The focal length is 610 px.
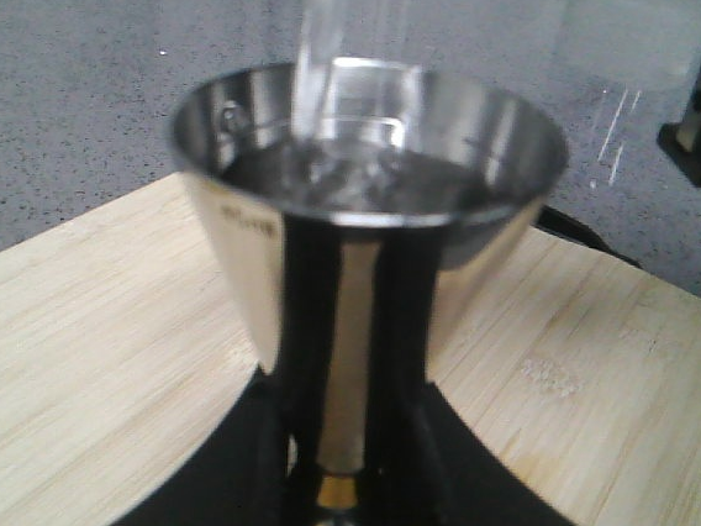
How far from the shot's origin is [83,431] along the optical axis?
0.605 feet

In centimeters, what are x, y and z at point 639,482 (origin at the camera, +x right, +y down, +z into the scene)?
(8.7, 6.6, 19.0)

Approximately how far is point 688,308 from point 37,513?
0.24 m

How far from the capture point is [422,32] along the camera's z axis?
51.3cm

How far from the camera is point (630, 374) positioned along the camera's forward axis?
0.729ft

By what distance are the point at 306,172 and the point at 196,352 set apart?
0.419ft

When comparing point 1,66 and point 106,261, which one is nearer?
point 106,261

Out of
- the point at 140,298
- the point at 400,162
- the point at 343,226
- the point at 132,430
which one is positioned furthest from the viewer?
the point at 140,298

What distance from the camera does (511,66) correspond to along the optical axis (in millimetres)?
475

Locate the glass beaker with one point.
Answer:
(354, 27)

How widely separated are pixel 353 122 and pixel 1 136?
0.987ft

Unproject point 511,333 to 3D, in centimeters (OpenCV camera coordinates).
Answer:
(6.0, 2.6, 23.1)

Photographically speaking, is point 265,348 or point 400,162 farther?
point 400,162

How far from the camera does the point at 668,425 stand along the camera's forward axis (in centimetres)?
20.7

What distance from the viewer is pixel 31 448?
0.18 m

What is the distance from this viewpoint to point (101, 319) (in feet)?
0.71

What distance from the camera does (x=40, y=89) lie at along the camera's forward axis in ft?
1.22

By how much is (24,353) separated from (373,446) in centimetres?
16.1
